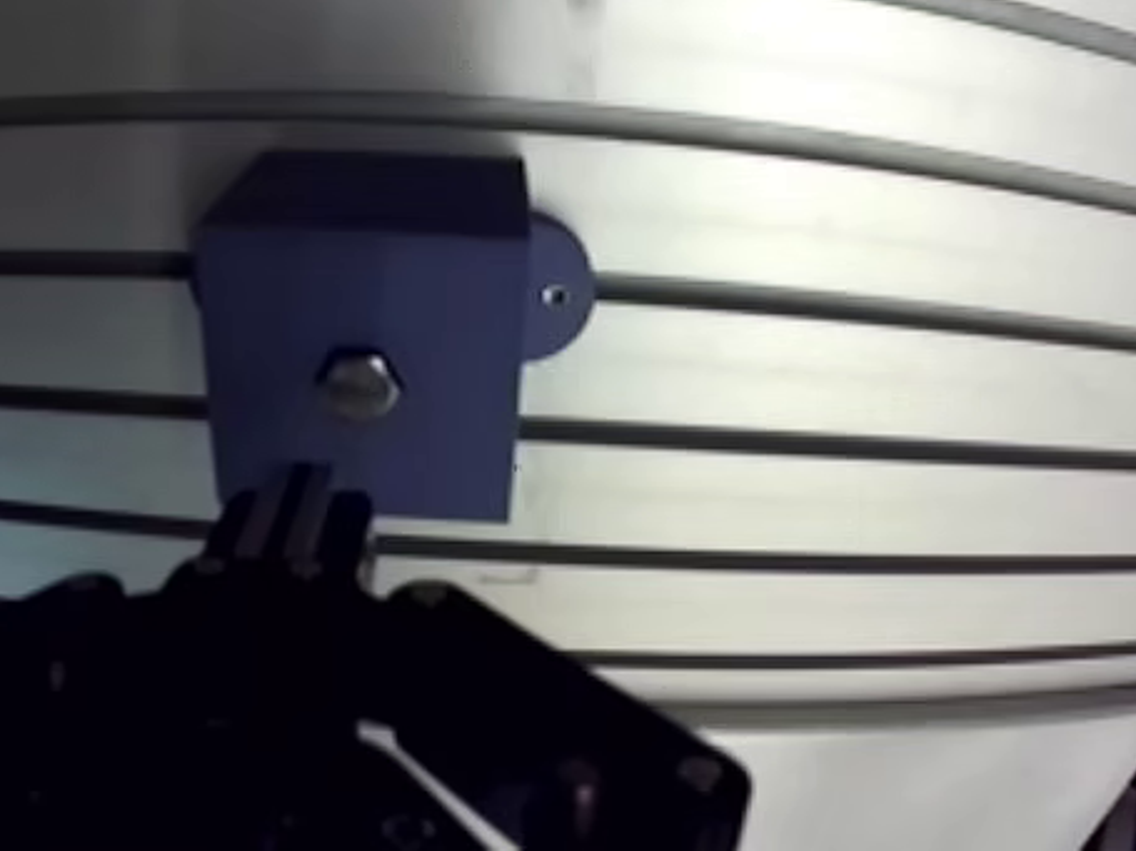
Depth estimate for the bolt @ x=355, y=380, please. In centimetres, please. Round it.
22 cm
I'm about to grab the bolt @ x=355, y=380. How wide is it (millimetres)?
18 mm
